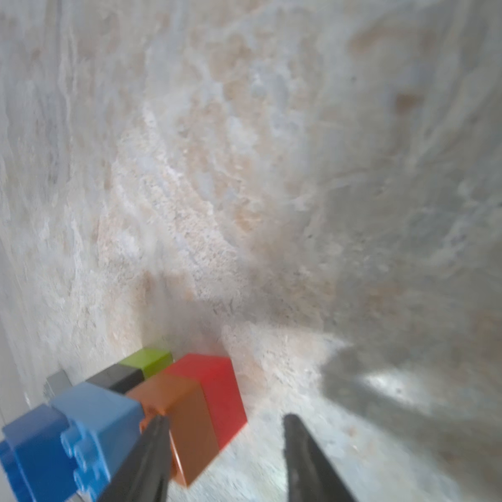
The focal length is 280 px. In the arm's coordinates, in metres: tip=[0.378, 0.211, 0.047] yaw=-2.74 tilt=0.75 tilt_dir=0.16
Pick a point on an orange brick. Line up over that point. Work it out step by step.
Orange brick: pixel (167, 394)
Going straight down, the gripper lands at: (274, 378)
Offset right in the picture ≈ -0.028 m
Offset up in the picture ≈ -0.003 m
Picture right, in the arm's axes = (cos(yaw), sin(yaw)) = (cos(-2.74), sin(-2.74)) = (-0.920, -0.391)
Picture up, in the arm's axes = (-sin(yaw), cos(yaw)) = (0.391, -0.920)
Move = offset right · picture right + offset up · picture up = -0.028 · (-0.920, -0.391) + (-0.003) · (0.391, -0.920) = (0.025, 0.014) m
Goal = tip + move = (0.378, 0.211) + (0.025, 0.014) = (0.403, 0.225) m
Length of the move = √(0.025² + 0.014²) = 0.029 m
Already lined up (within 0.02 m)? 0.029 ≥ 0.02, so no
